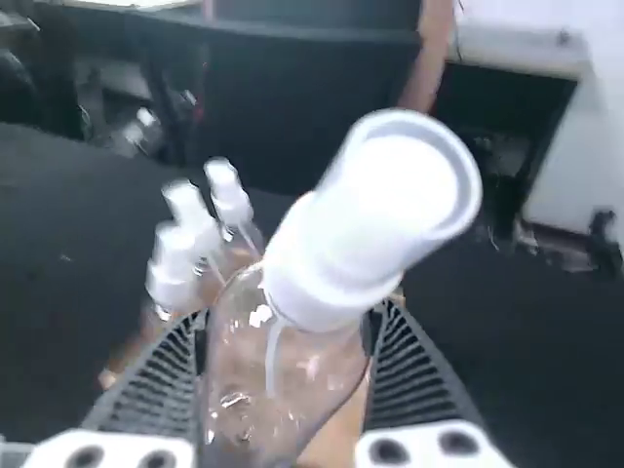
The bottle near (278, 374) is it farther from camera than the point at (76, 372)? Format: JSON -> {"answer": false}
